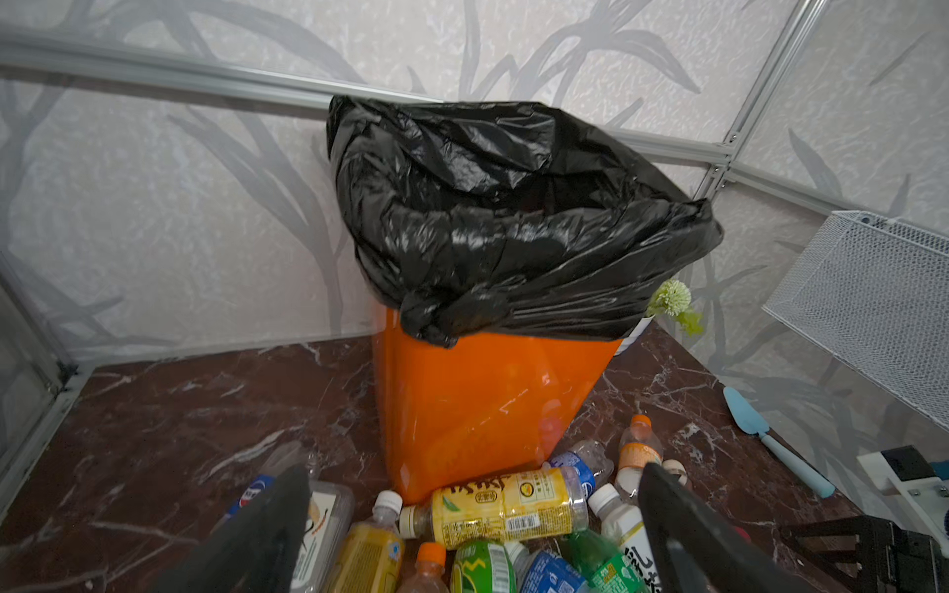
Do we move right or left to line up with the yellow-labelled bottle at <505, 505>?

That's right.

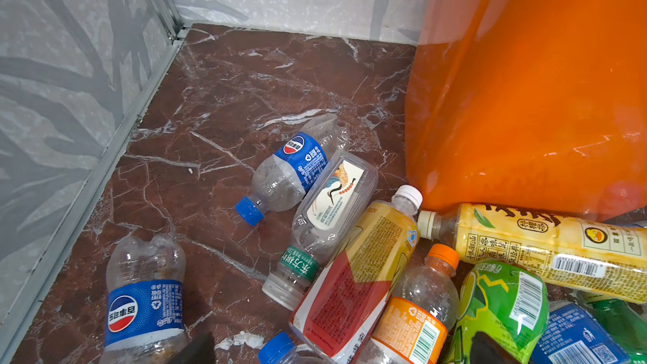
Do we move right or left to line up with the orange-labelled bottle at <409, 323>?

That's right.

